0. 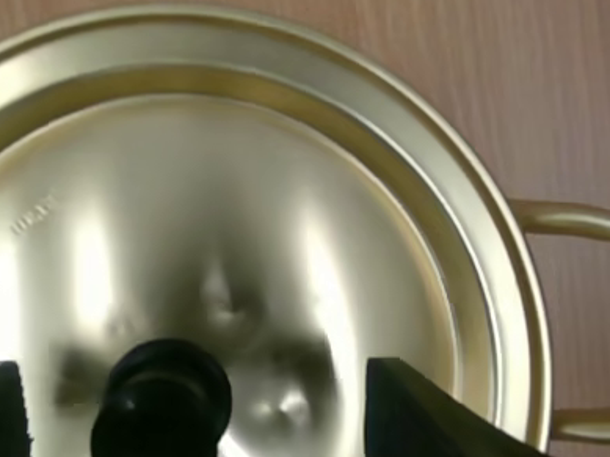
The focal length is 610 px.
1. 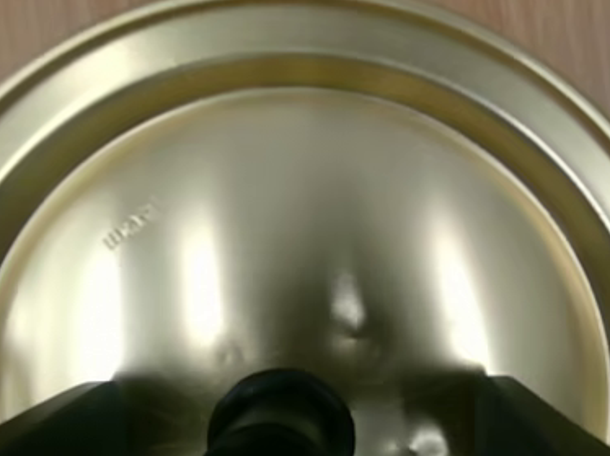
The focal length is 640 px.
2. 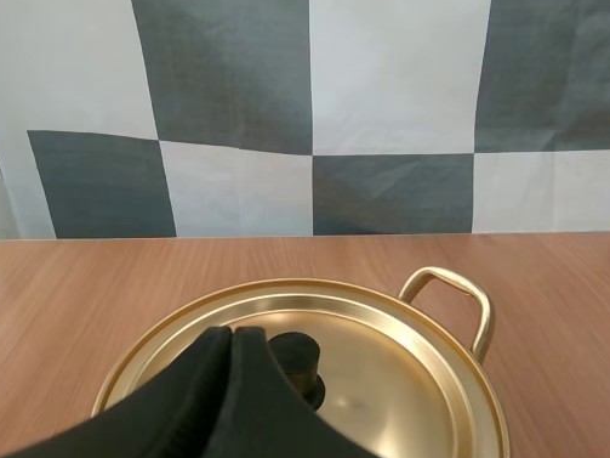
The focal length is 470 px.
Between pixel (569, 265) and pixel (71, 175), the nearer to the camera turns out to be pixel (569, 265).
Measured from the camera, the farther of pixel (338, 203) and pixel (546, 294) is pixel (338, 203).
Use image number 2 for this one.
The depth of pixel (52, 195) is 522 mm.
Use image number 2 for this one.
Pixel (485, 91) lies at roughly 439 mm from the camera.
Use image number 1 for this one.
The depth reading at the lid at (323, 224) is 132 mm.
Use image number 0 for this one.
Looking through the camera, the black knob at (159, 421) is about 111 mm away.
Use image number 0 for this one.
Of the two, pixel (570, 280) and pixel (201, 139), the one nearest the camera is pixel (201, 139).
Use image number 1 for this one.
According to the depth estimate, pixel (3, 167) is 134 mm from the camera.
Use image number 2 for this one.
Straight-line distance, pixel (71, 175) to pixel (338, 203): 295 mm.
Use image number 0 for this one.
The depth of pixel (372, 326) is 147 mm.
